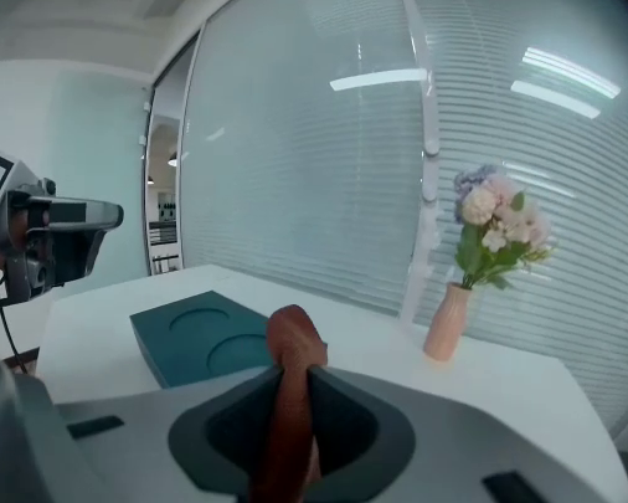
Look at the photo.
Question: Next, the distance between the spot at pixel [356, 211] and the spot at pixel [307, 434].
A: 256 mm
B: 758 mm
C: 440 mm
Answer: C

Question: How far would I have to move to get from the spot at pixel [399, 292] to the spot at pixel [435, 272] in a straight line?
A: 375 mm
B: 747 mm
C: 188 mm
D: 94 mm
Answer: D

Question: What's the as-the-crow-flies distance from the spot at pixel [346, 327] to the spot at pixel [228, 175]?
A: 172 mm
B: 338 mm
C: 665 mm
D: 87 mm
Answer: C

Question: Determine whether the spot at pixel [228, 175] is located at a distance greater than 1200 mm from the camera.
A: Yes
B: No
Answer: B

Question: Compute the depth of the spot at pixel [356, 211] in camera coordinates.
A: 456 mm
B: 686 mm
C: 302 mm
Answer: A

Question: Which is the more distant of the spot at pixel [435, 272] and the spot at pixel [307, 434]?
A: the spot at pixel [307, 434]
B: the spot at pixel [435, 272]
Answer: B

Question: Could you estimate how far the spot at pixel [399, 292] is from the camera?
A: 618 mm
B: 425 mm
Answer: B

